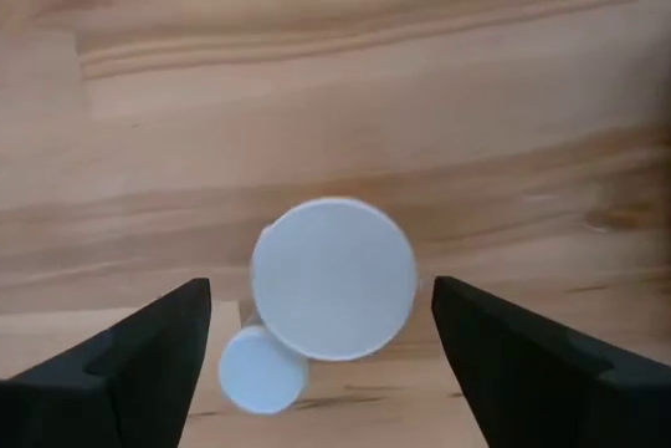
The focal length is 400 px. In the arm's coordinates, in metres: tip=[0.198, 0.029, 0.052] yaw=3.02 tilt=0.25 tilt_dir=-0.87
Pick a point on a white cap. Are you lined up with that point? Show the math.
White cap: pixel (333, 296)
Going straight down, the gripper lands at: (328, 291)
Gap right in the image ≈ 0.002 m
Gap up in the image ≈ 0.001 m
Image right, in the arm's axes = (cos(yaw), sin(yaw)) = (cos(3.02), sin(3.02)) = (-0.993, 0.121)
Image up, in the arm's axes = (-sin(yaw), cos(yaw)) = (-0.121, -0.993)
Move = gap right × image right + gap up × image up = 0.002 × (-0.993, 0.121) + 0.001 × (-0.121, -0.993) = (-0.002, -0.001) m
Target = tip + move = (0.198, 0.029) + (-0.002, -0.001) = (0.196, 0.028) m
Distance to move = √((-0.002)² + (-0.001)²) = 0.002 m
Lined up (within 0.02 m)? 0.002 < 0.02, so yes
